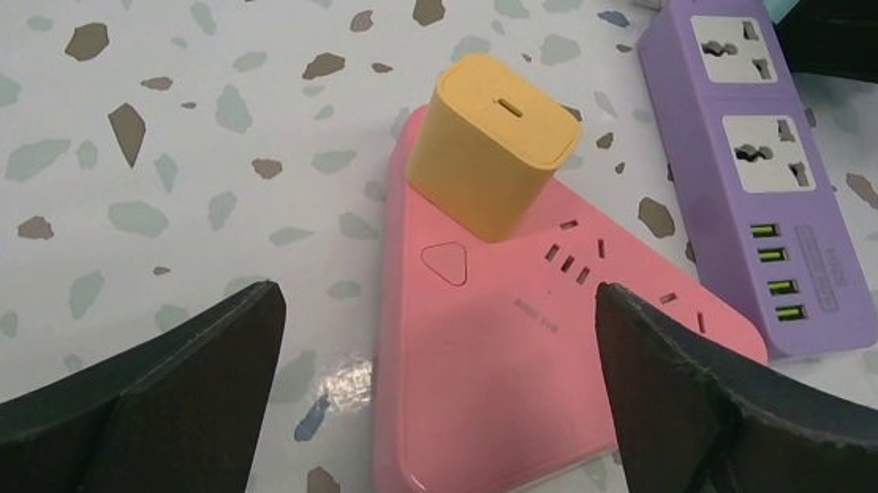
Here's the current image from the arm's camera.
The pink triangular power strip won't move. To reach it, does the yellow plug go up or down in the image? Answer: down
Given a maximum jaw aperture of 9 cm, is the yellow plug too wide to be grasped between the jaws? Answer: no
